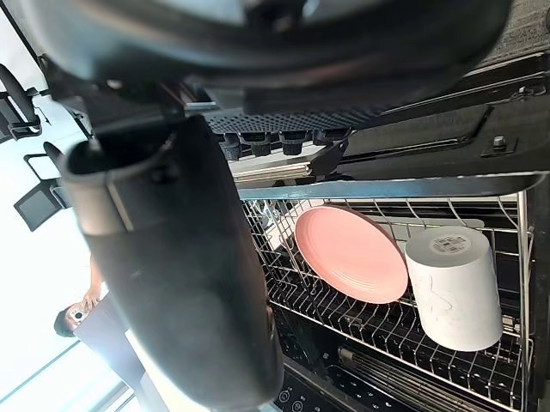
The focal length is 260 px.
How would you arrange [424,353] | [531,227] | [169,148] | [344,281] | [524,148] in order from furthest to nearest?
1. [344,281]
2. [424,353]
3. [531,227]
4. [524,148]
5. [169,148]

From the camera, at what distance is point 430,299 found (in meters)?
0.269

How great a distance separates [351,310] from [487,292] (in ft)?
0.852

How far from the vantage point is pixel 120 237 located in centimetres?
4.8

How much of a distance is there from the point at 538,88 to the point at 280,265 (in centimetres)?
54.5

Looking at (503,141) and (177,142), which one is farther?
(503,141)

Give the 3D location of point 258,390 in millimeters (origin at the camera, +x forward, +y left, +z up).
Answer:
(72, 6, -50)

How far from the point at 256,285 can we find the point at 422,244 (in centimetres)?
25.4

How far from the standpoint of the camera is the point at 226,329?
6.1cm

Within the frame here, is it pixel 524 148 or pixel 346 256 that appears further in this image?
pixel 346 256

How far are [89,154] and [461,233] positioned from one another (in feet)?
0.997

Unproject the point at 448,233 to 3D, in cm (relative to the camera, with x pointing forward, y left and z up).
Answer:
(26.5, -17.2, -2.4)

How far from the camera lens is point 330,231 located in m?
0.416

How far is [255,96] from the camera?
53 millimetres

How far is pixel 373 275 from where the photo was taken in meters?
0.417

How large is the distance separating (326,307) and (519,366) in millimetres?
284

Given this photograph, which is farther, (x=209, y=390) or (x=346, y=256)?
(x=346, y=256)

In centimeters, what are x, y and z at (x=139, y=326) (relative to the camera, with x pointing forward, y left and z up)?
(5.8, 3.1, -2.6)

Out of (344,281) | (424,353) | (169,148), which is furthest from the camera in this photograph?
(344,281)

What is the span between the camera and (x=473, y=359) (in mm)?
321

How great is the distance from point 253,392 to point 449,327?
281 mm

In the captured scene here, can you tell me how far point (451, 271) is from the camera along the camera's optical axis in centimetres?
24.2

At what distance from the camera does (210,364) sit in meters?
0.063
